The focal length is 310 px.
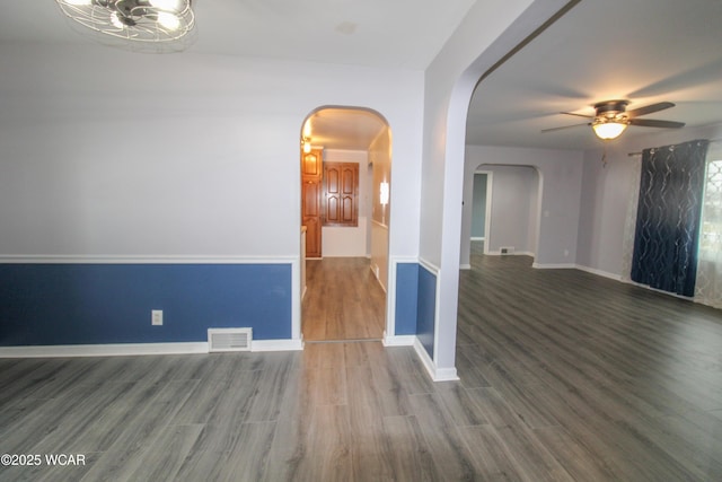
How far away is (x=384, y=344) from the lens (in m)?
2.94

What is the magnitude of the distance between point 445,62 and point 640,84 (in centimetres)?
213

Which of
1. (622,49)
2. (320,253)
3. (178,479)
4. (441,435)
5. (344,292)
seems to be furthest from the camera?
(320,253)

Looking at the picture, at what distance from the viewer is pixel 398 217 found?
2875mm

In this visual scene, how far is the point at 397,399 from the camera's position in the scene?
83.8 inches

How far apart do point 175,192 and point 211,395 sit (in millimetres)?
1642

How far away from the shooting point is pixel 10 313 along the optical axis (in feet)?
8.42

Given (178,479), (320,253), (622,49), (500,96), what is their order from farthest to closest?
(320,253), (500,96), (622,49), (178,479)

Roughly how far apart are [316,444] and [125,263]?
7.16ft

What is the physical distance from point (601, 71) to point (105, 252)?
4.53 meters

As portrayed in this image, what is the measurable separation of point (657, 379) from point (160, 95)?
4553mm

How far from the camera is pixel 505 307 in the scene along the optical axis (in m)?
4.09

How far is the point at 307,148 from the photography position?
626 cm

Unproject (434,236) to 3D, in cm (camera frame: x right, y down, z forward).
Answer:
(59, -4, 247)

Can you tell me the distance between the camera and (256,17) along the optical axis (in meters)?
2.05

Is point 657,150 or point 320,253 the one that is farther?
point 320,253

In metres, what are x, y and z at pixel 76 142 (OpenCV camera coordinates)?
(-2.31, -0.80, 2.51)

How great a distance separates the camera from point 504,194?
8.31m

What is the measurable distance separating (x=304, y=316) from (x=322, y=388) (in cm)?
142

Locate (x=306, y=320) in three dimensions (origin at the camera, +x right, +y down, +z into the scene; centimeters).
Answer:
(-62, 89, 349)

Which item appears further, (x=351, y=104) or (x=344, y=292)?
(x=344, y=292)

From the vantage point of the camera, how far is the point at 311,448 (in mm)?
1683

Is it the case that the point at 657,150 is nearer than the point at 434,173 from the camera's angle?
No
